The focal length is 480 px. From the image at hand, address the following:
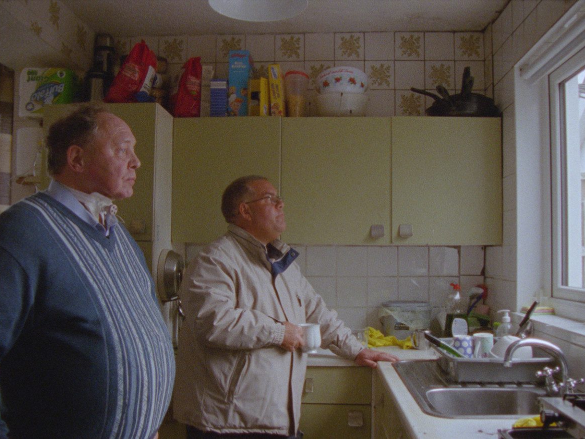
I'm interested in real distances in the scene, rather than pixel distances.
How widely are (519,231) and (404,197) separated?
0.53 meters

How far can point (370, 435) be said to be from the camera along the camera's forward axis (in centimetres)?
210

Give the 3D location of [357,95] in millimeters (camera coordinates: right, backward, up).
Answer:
(324, -2402, 613)

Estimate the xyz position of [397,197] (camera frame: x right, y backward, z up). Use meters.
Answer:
(0.51, -2.34, 0.11)

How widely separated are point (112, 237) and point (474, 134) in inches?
71.2

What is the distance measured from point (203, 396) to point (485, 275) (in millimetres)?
1659

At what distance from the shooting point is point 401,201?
91.9 inches

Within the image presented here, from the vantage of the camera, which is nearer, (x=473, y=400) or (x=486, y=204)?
(x=473, y=400)

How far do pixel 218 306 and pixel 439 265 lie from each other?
4.76 ft

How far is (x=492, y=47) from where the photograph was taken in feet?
8.25

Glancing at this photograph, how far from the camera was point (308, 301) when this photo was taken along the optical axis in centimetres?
204

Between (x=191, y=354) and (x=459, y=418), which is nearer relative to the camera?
(x=459, y=418)

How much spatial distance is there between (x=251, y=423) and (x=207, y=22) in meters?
1.97

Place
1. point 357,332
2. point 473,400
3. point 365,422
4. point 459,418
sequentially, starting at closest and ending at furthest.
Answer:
point 459,418, point 473,400, point 365,422, point 357,332

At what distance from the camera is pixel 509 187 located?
2258 millimetres

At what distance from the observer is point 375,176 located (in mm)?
2346

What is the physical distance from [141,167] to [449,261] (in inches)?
64.5

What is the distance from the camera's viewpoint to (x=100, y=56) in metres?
2.53

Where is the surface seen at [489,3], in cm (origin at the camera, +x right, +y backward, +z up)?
(94, -230, 103)

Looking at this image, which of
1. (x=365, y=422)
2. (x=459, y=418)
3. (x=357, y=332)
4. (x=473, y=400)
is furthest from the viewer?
(x=357, y=332)

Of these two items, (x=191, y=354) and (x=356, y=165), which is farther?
(x=356, y=165)

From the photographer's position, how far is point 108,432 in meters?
1.00

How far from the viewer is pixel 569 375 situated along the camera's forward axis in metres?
1.63
